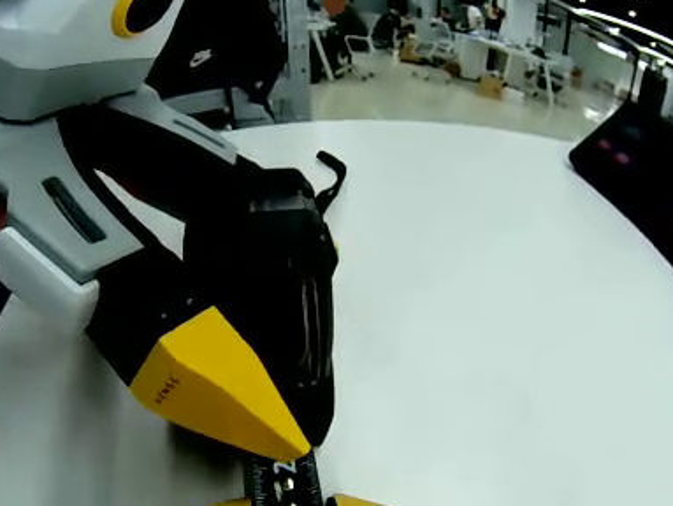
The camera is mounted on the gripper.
The distance from the camera to the blade at (283, 485) is eleven centimetres.
Weighing the spot at (475, 155) against the spot at (174, 246) for camera distance, the nearer is the spot at (174, 246).
The distance from the camera to the spot at (468, 150) comes out to thirty-eight centimetres.
